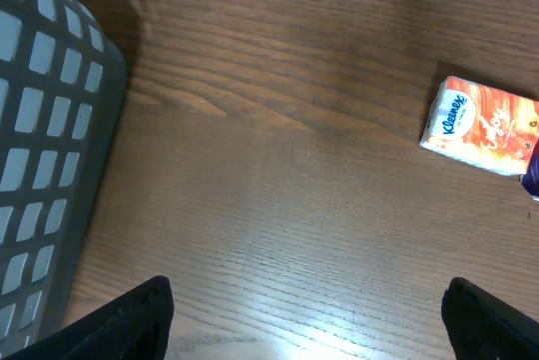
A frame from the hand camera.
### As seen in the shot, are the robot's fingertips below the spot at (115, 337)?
No.

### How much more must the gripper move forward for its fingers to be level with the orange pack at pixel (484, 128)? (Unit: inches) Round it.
Along the tool axis, the orange pack at pixel (484, 128) sits beyond the tool tip by 6 in.

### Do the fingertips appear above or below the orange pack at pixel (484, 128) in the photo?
In the photo, the fingertips are below the orange pack at pixel (484, 128).

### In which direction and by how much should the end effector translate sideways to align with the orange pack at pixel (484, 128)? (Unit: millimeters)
With respect to the gripper tips, the lateral displacement of the orange pack at pixel (484, 128) is 128 mm right.

